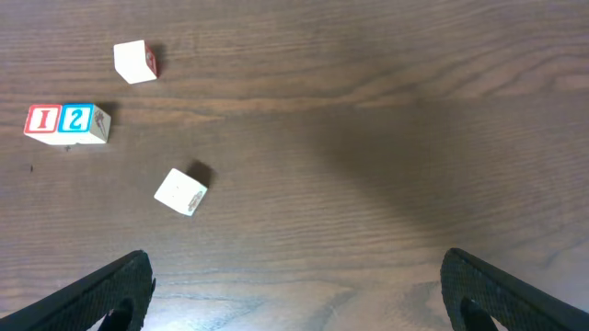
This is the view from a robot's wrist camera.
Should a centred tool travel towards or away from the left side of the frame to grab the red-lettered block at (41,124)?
Towards.
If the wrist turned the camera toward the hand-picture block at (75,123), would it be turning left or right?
Left.
